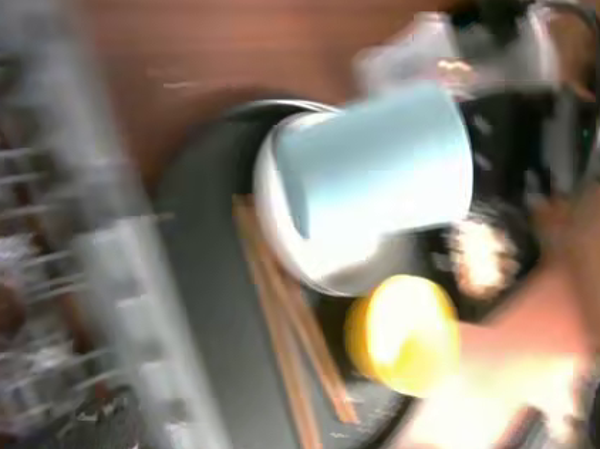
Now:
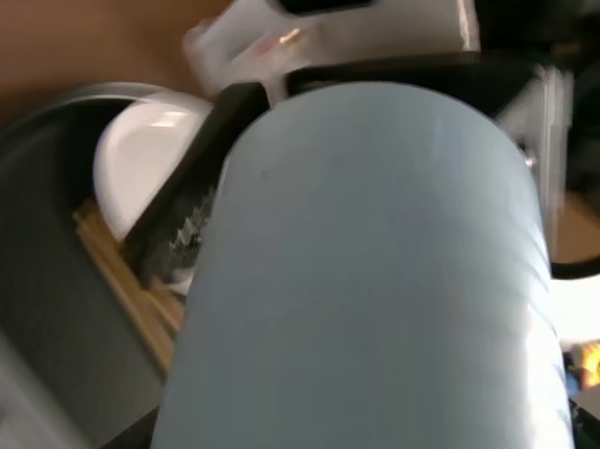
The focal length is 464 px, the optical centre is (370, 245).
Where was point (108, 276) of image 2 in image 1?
[251, 255]
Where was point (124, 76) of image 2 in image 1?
[303, 87]
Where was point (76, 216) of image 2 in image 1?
[239, 201]
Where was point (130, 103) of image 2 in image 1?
[302, 111]
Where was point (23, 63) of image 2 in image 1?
[231, 69]
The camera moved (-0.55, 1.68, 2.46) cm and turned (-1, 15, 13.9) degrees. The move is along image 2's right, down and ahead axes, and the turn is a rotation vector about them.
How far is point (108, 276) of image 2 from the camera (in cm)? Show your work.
Same point in image 1: (251, 255)
Lens distortion: small
Corrected for the turn = (251, 255) rotated by (1, -15, -13.9) degrees = (116, 295)
Disparity in y = 295 - 276 = 19 px
Pixels from centre = 295 - 245 = 50 px
Depth = (focal length · move down - pixels from centre · move ahead) / disparity = (464 · 1.68 - 50 · 2.46) / 19 = (779.52 - 123) / 19 = 656.52 / 19 = 34.6 cm
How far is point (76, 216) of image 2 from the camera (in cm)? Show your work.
Same point in image 1: (239, 201)
Lens distortion: small
Corrected for the turn = (239, 201) rotated by (1, -15, -13.9) degrees = (86, 240)
Disparity in y = 240 - 216 = 24 px
Pixels from centre = 240 - 245 = -5 px
Depth = (focal length · move down - pixels from centre · move ahead) / disparity = (464 · 1.68 - (-5) · 2.46) / 24 = (779.52 - (-12.3)) / 24 = 791.82 / 24 = 33.0 cm
